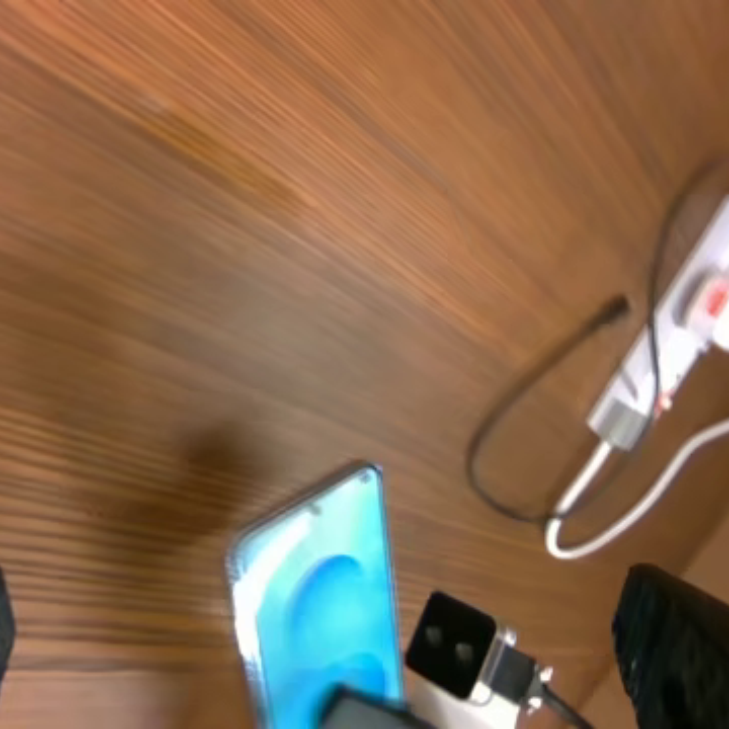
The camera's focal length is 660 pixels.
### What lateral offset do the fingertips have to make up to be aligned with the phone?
2 mm to the left

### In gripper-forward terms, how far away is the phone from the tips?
roughly 99 mm

